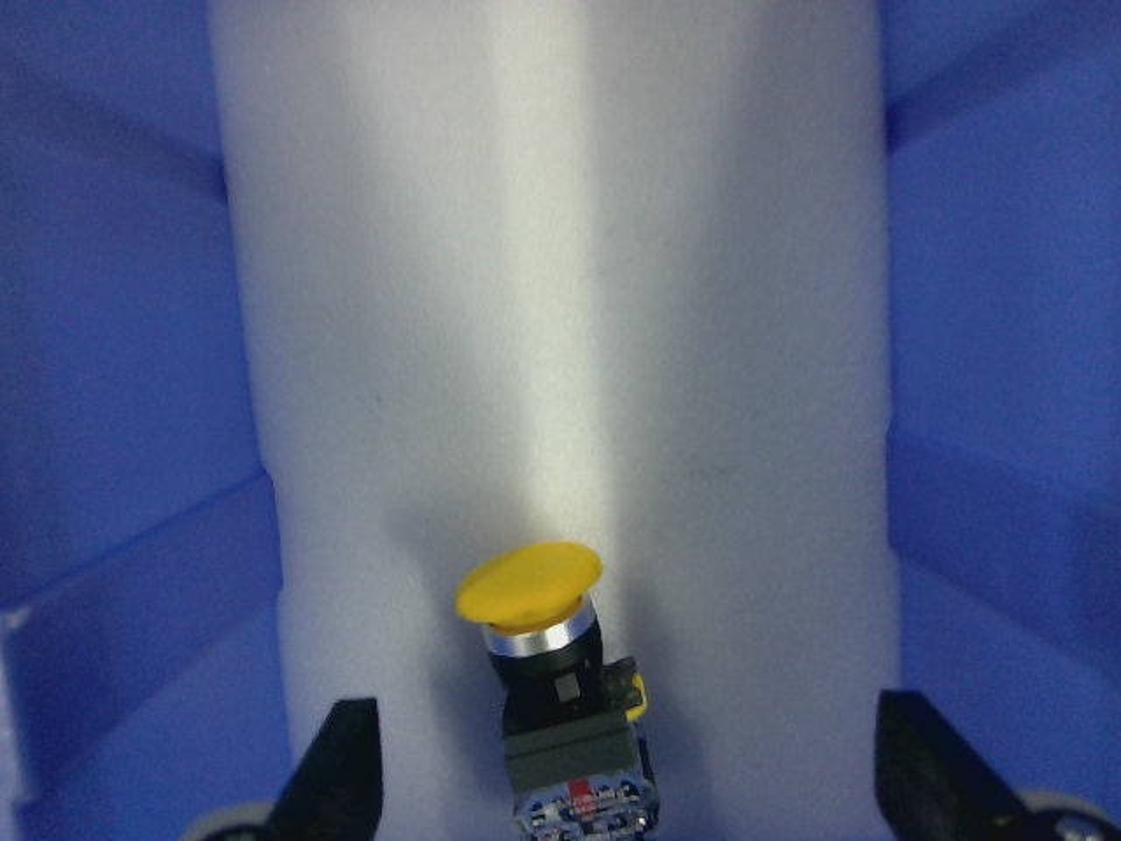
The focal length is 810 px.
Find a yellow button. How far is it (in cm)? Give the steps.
Location: (535, 596)
Endpoints: (459, 613), (602, 566)
Apparent span = sqrt((602 - 459)**2 + (613 - 566)**2) = 151 px
True span ~ 4.0 cm
Depth = focal length * true span / apparent span = 810 * 4.0 / 151 = 21.5 cm
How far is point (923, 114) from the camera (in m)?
0.194
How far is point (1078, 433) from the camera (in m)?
0.150
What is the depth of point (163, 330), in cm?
17.3
